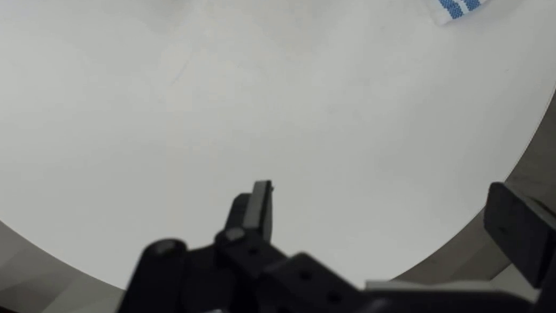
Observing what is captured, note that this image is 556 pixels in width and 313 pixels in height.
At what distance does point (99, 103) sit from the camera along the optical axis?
525 millimetres

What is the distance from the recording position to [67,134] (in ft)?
1.87

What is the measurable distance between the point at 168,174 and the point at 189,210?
0.210 feet

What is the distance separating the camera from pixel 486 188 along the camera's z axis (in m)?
0.43

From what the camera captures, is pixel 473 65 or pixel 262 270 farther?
pixel 473 65

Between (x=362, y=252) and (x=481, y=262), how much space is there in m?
1.02

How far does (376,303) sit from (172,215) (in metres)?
0.55

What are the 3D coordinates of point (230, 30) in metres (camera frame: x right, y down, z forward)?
(-0.050, -0.135, 0.423)

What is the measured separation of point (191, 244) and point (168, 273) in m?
0.54

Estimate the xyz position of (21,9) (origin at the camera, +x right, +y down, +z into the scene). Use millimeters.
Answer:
(-306, -176, 487)

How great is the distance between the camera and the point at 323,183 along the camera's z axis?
1.612 ft

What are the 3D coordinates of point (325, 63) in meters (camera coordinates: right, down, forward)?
(0.050, -0.099, 0.412)

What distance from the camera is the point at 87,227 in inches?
25.97

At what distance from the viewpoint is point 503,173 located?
0.41 metres

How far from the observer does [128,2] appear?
1.452 ft

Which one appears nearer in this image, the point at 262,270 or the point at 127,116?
the point at 262,270

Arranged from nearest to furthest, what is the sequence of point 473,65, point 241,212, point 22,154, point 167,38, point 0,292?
point 241,212 → point 473,65 → point 167,38 → point 22,154 → point 0,292

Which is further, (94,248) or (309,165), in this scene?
(94,248)

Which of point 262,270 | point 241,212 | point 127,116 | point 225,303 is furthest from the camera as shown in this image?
point 127,116

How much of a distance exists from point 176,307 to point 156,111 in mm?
444

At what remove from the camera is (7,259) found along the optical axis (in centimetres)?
145.3

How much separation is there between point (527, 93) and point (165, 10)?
38.5 centimetres

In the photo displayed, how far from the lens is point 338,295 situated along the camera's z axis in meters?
0.09
